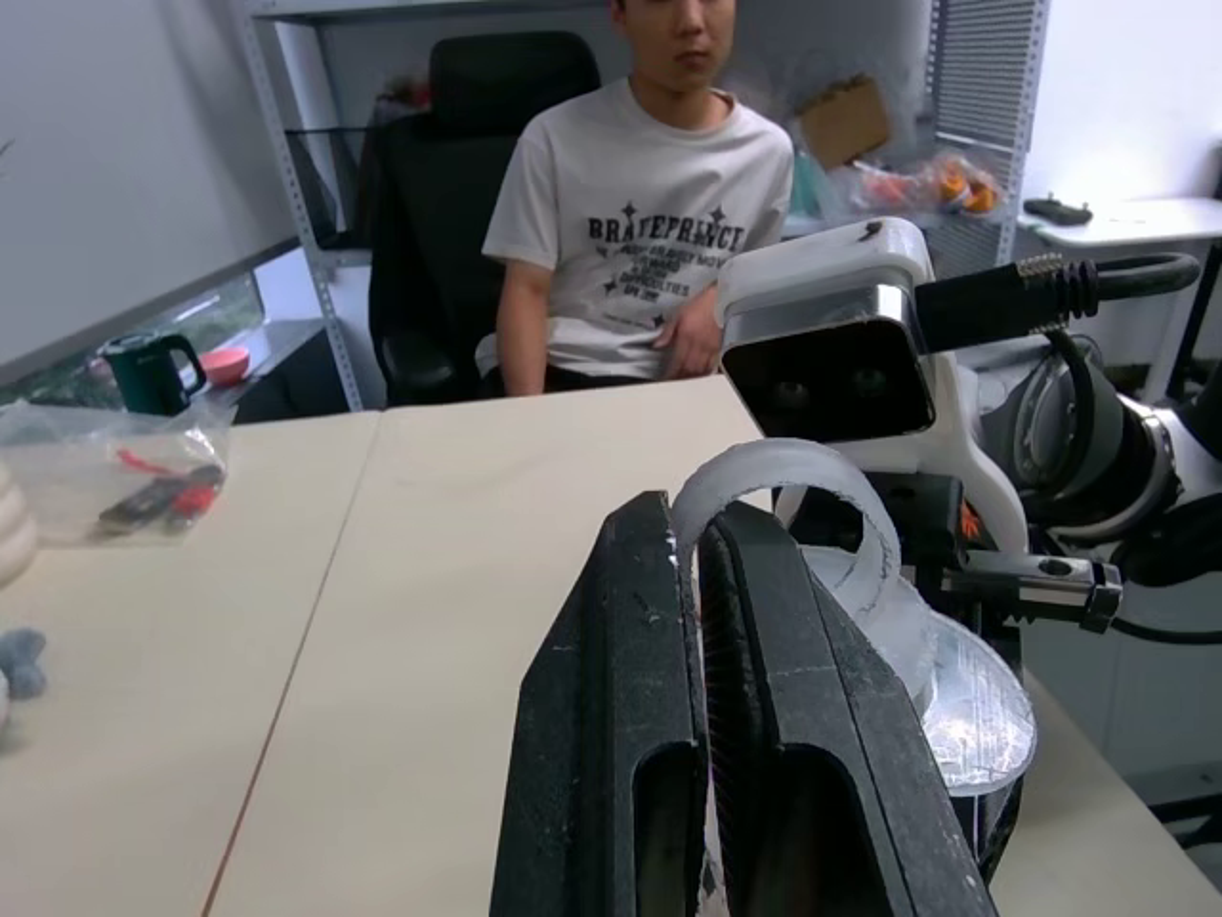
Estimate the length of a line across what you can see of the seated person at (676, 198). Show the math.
Physical size ≈ 45.9 cm
Endpoints: (497, 198), (789, 198)
Size in pixels = 789 - 497 = 292 px
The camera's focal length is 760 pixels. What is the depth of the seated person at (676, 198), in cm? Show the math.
Distance = focal length × physical size / size in pixels = 760 × 45.9 / 292 = 119.5 cm
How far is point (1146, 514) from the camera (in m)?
0.298
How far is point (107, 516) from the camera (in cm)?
52.7
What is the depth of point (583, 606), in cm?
7.7
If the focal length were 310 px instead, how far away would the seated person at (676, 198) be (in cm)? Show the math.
Distance = focal length × physical size / size in pixels = 310 × 45.9 / 292 = 48.7 cm
